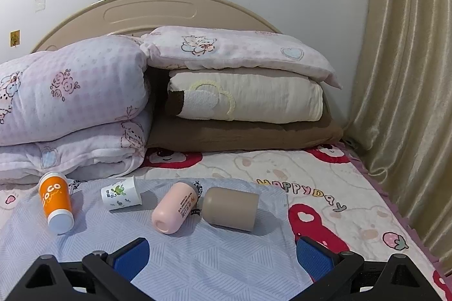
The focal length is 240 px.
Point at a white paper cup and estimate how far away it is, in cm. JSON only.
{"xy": [122, 193], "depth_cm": 46.9}
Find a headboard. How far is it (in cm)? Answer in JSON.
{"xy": [136, 13], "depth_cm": 76.2}
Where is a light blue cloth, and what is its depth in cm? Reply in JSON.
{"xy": [203, 265], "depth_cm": 40.7}
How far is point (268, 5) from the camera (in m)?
0.84
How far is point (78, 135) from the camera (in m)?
0.54
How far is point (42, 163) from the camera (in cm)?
52.7
